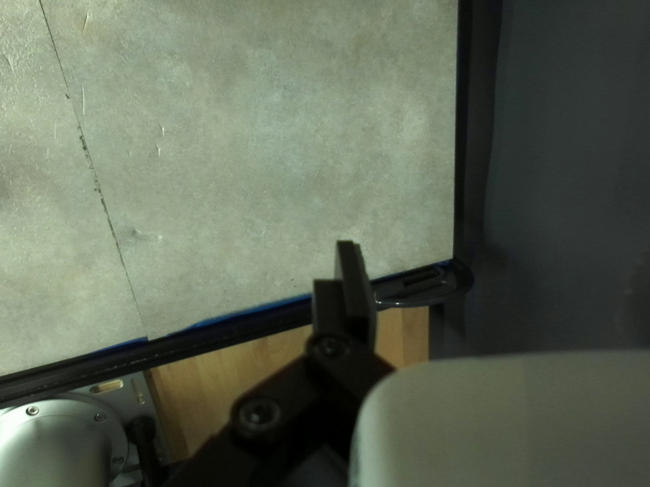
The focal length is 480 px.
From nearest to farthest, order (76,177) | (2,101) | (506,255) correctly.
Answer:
(2,101) < (76,177) < (506,255)

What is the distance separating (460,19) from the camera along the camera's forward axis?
401 mm

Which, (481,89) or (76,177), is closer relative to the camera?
(76,177)

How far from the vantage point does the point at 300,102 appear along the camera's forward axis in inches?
15.11

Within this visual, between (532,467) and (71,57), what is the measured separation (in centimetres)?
35.8

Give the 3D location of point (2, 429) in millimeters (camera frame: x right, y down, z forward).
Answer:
(-282, 163, 403)

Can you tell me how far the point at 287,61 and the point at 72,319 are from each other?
0.274 m

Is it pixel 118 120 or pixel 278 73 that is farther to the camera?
pixel 278 73

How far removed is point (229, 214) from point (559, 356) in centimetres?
34.2

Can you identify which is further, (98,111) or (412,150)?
(412,150)

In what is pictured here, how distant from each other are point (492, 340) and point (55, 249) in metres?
0.472

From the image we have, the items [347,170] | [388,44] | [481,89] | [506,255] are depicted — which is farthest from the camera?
[506,255]

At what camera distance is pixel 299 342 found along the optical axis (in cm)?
48.3

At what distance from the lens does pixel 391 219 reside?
45.7 centimetres

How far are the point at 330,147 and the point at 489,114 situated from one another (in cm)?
18.5

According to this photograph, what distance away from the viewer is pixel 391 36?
15.26 inches

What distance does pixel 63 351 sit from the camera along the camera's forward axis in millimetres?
399

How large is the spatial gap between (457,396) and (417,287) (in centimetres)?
39.9

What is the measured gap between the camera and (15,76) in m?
0.311

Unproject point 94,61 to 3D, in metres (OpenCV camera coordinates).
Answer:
(-0.159, -0.126, 0.323)

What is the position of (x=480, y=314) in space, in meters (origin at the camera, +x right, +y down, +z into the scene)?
(0.184, 0.085, 0.588)

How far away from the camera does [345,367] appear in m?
0.101

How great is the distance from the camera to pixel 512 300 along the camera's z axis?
527mm
